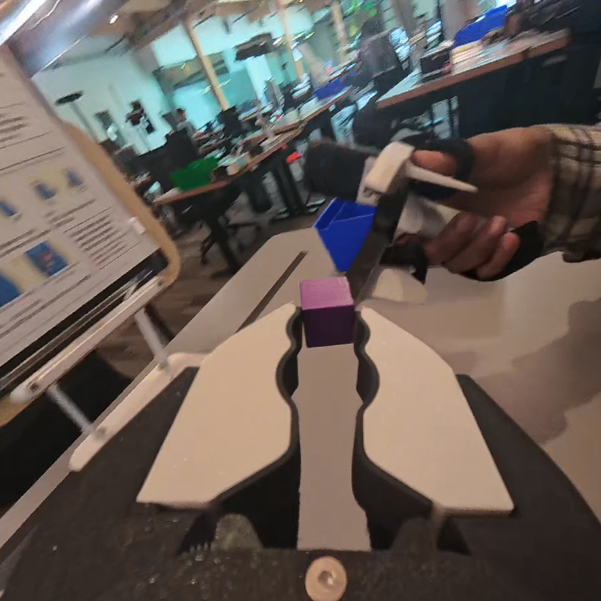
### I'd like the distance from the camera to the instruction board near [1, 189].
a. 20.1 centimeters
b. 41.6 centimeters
b

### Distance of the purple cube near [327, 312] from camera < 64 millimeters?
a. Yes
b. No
b

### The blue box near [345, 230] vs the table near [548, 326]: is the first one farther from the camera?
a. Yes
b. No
a

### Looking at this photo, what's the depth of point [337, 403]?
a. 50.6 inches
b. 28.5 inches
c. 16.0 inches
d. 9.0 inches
c

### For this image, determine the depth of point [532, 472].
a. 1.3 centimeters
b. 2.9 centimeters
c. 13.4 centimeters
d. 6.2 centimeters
d

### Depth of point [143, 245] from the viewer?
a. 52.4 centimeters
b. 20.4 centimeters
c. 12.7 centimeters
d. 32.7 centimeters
a

